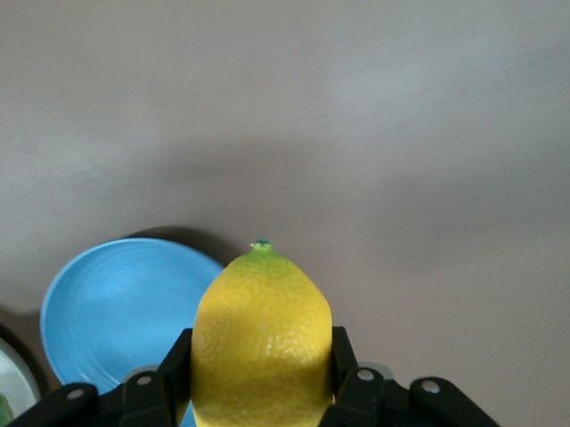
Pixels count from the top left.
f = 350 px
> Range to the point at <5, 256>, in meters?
0.311m
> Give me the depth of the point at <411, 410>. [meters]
0.102m
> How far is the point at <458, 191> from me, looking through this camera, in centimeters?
28.6cm
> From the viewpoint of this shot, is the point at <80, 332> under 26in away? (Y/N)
Y
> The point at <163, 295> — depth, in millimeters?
305mm
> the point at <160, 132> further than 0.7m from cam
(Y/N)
N
